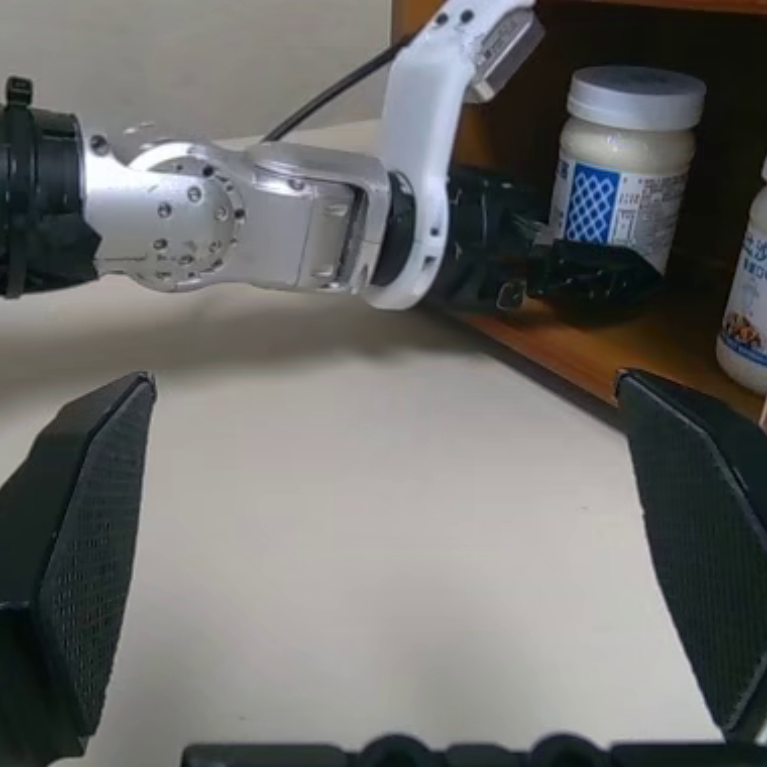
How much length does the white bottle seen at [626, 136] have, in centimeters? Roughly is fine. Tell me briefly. The longest measurement of the white bottle seen at [626, 136] is around 8 centimeters.
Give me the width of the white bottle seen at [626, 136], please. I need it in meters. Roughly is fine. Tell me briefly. Edge to edge, the white bottle seen at [626, 136] spans 0.05 meters.
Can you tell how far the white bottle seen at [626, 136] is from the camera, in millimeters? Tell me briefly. The range from the camera to the white bottle seen at [626, 136] is 312 millimeters.
